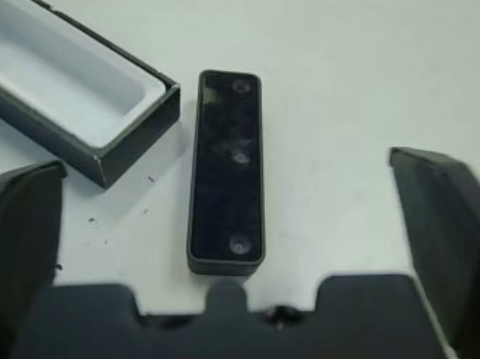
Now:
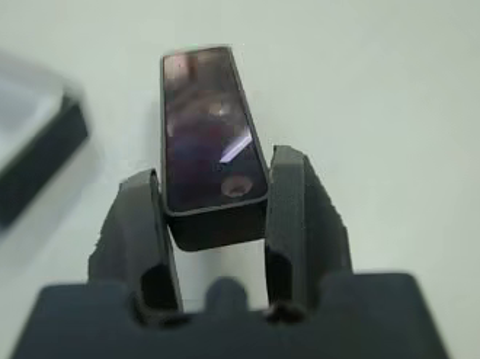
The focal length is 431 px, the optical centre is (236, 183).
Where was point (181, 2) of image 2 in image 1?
[266, 4]
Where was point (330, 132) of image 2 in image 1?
[385, 152]
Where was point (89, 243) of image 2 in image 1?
[170, 213]
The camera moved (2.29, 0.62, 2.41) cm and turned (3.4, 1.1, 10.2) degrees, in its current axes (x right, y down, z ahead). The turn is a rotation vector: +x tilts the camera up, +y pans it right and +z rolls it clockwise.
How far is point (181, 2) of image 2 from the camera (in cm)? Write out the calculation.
Same point in image 1: (266, 4)
Lens distortion: small
With the camera's turn undone = (266, 4) rotated by (-3.4, -1.1, -10.2) degrees = (228, 32)
Disparity in x = 228 - 181 = 47 px
Pixels from centre = 228 - 236 = -8 px
Depth = (focal length * move right - pixels from centre * move ahead) / disparity = (431 * 2.29 - (-8) * 2.41) / 47 = (986.99 - (-19.28)) / 47 = 1006.27 / 47 = 21.4 cm
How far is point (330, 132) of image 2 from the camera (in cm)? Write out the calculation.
Same point in image 1: (385, 152)
Lens distortion: small
With the camera's turn undone = (385, 152) rotated by (-3.4, -1.1, -10.2) degrees = (370, 153)
Disparity in x = 370 - 330 = 40 px
Pixels from centre = 370 - 236 = 134 px
Depth = (focal length * move right - pixels from centre * move ahead) / disparity = (431 * 2.29 - 134 * 2.41) / 40 = (986.99 - 322.94) / 40 = 664.05 / 40 = 16.6 cm
